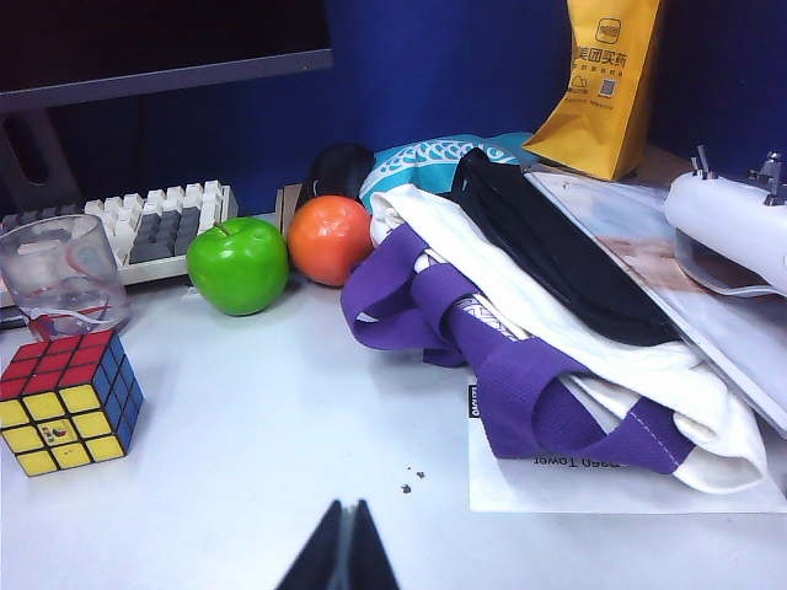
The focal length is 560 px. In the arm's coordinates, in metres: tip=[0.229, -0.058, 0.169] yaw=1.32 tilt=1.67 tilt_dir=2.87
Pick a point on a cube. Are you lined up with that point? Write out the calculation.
Cube: pixel (68, 402)
Spot straight below the gripper: below the picture
Error right in the picture ≈ -0.190 m
Error up in the picture ≈ 0.179 m
Picture right, in the arm's axes = (cos(yaw), sin(yaw)) = (cos(1.32), sin(1.32)) = (0.248, 0.969)
Picture up, in the arm's axes = (-sin(yaw), cos(yaw)) = (-0.969, 0.248)
Move = error right × picture right + error up × picture up = -0.190 × (0.248, 0.969) + 0.179 × (-0.969, 0.248) = (-0.221, -0.140) m
Goal = tip + move = (0.229, -0.058) + (-0.221, -0.140) = (0.008, -0.198) m
Length of the move = √((-0.221)² + (-0.140)²) = 0.262 m
Lined up (within 0.02 m)? 0.262 ≥ 0.02, so no
